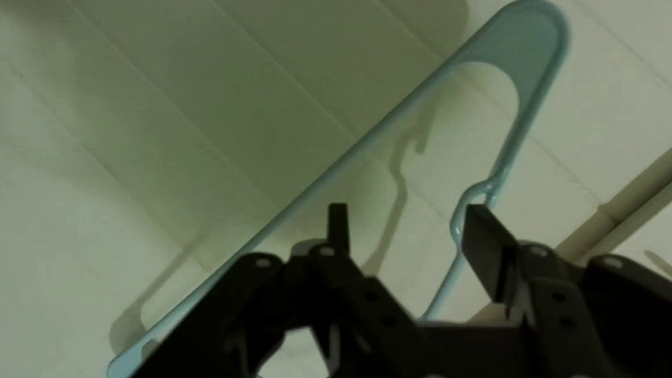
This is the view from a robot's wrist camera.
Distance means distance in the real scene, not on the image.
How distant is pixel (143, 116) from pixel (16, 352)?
0.273 m
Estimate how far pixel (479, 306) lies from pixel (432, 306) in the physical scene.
0.035 m
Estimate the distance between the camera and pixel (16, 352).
0.405 m
